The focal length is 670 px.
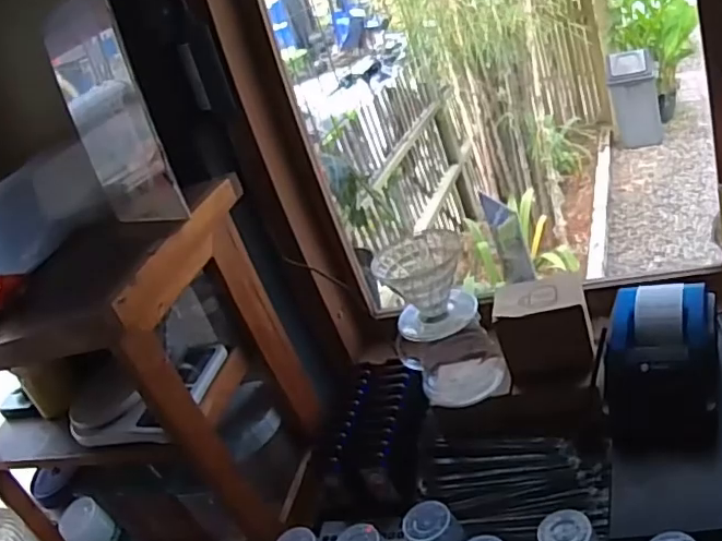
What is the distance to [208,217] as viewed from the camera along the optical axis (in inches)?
32.03

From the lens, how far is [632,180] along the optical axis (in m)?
3.88

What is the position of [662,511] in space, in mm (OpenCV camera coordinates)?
(296, 247, 601)

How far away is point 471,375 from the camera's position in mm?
877

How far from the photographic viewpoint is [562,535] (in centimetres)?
62.2

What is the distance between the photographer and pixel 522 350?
2.837 ft

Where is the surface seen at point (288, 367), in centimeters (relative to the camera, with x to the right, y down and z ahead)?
(-10.6, 13.2, 94.5)

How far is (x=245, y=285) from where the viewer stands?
900mm

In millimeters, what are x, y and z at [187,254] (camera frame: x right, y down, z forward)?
(-208, -21, 780)

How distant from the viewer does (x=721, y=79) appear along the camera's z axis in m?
0.76

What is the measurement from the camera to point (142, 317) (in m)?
0.71

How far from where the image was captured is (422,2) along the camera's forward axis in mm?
3120
